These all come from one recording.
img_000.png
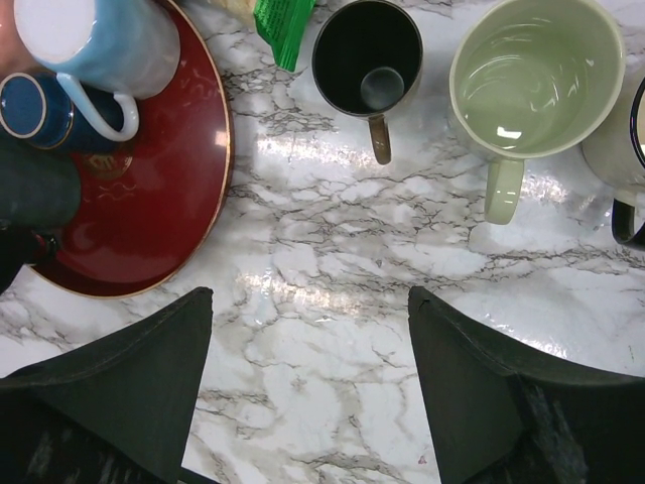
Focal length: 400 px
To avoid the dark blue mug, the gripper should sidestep right.
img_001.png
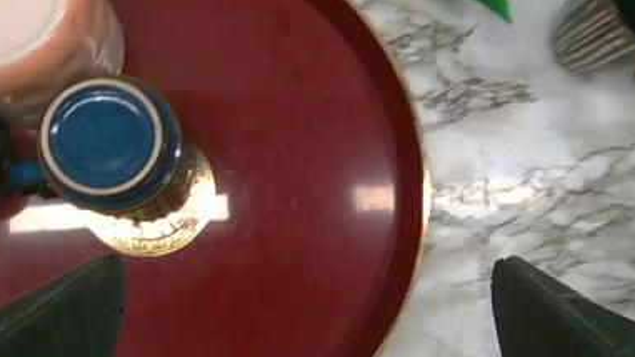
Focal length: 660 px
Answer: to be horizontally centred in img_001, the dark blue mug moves right.
